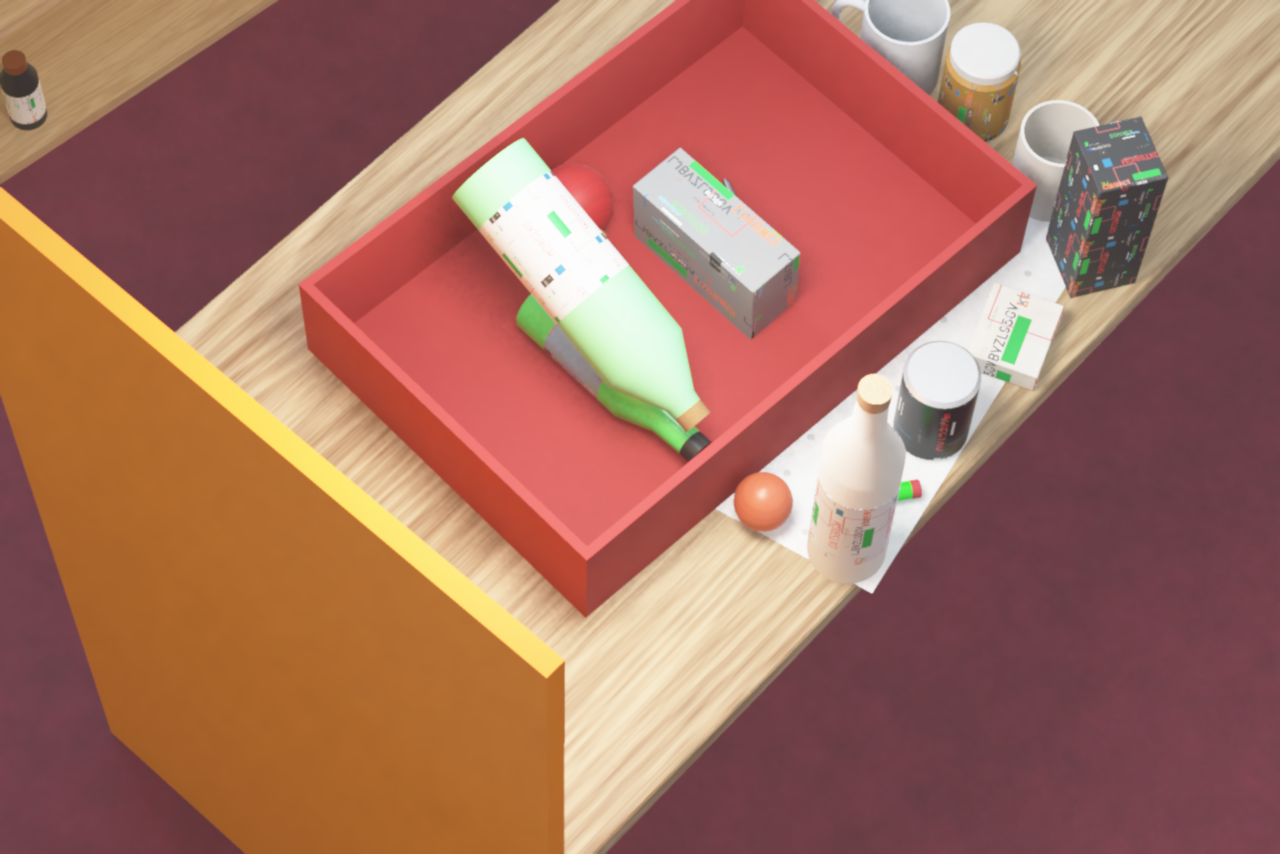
[INFO] the bottle @ <581, 281> distance from lens (m): 2.76
[INFO] the can @ <937, 400> distance from lens (m): 2.78
[INFO] the box @ <1106, 206> distance from lens (m): 2.83
[INFO] the ball @ <763, 501> distance from lens (m): 2.79
[INFO] the point at <711, 185> distance from lens (m): 2.91
[INFO] the point at <381, 139> distance from lens (m): 3.86
[INFO] distance camera to the point at <366, 334> (m): 2.93
